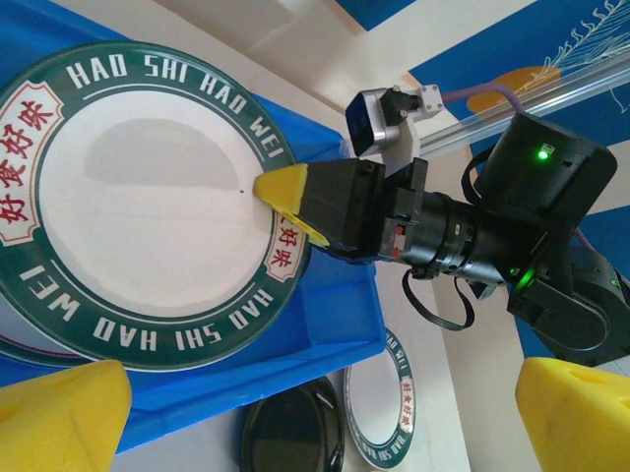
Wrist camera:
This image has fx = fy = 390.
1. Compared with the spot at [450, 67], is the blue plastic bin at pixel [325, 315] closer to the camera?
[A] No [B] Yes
[B]
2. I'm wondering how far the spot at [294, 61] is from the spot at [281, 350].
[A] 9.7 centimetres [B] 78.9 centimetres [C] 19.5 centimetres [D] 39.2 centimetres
[D]
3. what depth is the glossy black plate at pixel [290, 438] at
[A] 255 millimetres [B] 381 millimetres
[B]
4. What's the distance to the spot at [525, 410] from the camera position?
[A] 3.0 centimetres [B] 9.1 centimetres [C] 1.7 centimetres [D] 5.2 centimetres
[B]
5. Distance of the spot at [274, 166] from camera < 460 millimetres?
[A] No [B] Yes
[B]
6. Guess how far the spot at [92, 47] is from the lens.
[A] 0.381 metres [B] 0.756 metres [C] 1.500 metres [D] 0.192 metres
[D]
